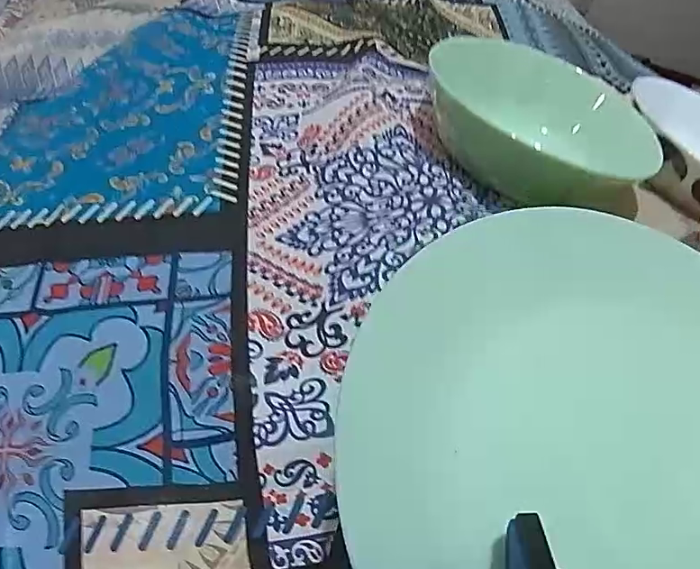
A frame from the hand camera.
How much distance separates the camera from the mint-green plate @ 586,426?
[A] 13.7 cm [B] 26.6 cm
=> A
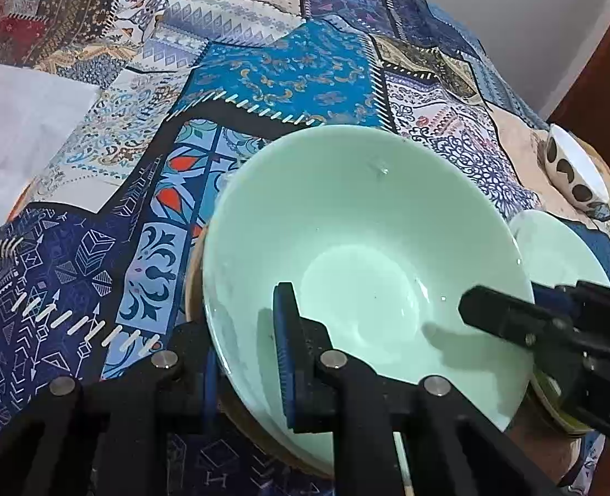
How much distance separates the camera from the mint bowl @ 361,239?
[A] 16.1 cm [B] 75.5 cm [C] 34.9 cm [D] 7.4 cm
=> A
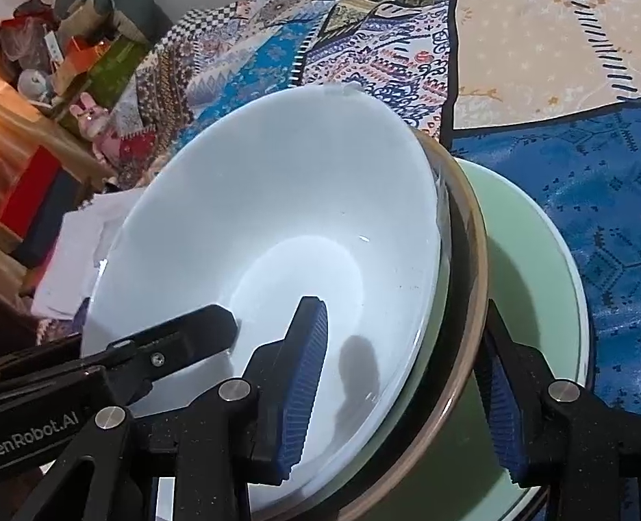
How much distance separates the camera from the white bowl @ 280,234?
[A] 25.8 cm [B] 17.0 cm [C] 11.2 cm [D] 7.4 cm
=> B
